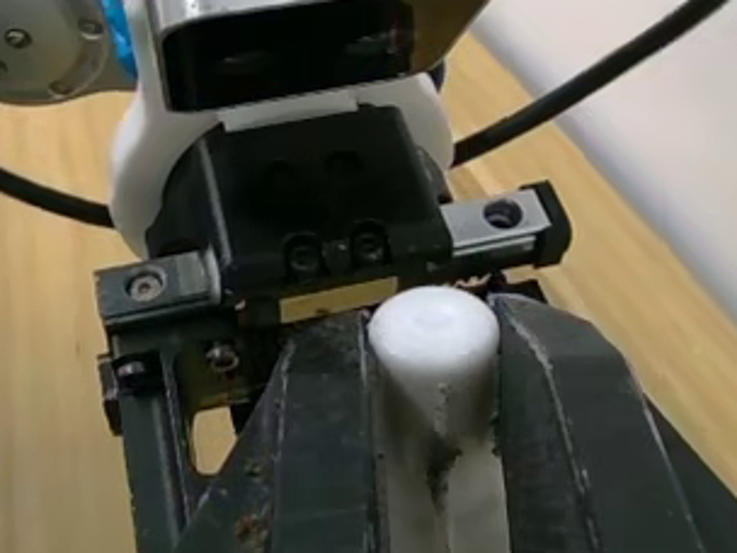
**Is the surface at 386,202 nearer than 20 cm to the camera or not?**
Yes

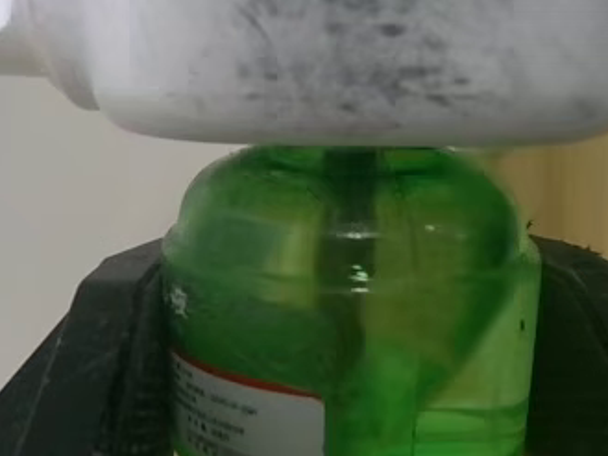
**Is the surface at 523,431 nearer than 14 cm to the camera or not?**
Yes

